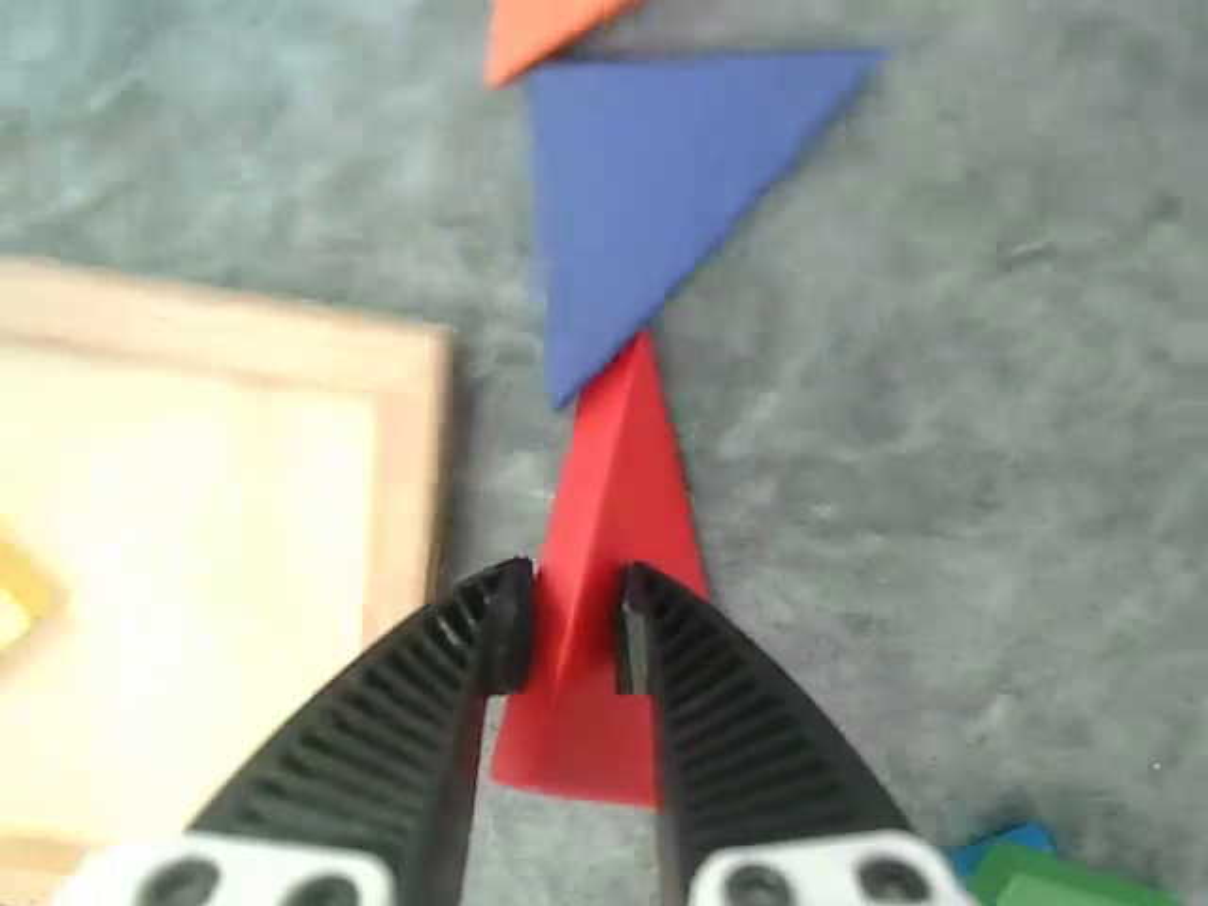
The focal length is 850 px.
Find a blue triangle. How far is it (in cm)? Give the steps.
Location: (652, 170)
Opposite edges: (540, 65), (724, 236)
Span in the image = sqrt((724 - 540)^2 + (236 - 65)^2) = 251 px
Actual span ≈ 3.4 cm
Distance = focal length * actual span / span in the image = 850 * 3.4 / 251 = 11.5 cm
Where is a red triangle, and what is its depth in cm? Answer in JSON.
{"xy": [601, 491], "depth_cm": 12.0}
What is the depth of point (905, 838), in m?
0.08
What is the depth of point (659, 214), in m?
0.12
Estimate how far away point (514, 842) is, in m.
0.16
